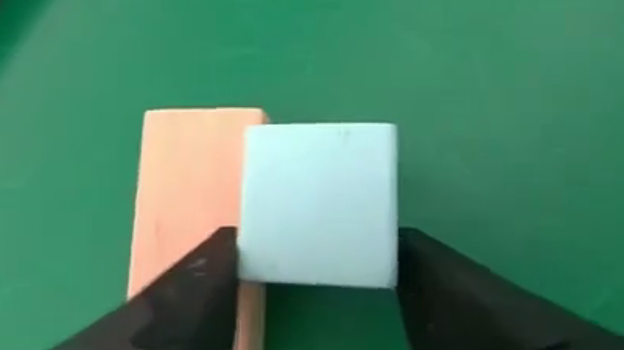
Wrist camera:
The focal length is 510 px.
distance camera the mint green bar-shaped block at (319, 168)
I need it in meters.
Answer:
0.095 m
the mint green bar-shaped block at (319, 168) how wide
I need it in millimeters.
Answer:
29 mm
